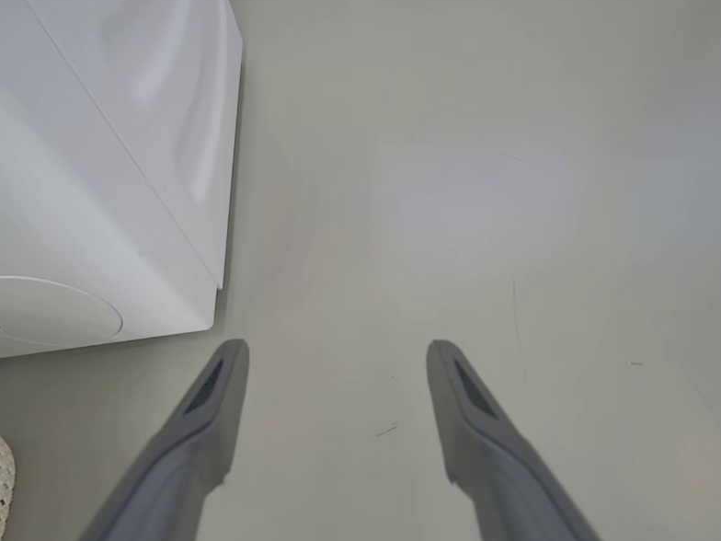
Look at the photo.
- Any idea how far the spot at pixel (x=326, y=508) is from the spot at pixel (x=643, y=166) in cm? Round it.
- I'd say 37 centimetres.
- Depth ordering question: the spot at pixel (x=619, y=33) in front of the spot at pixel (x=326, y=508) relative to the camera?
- no
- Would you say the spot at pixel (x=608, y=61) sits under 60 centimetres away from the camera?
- yes
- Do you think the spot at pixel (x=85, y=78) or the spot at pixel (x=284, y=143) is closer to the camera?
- The spot at pixel (x=85, y=78), I think.
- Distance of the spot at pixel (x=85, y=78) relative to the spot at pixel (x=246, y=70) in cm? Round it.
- I get 37 centimetres.
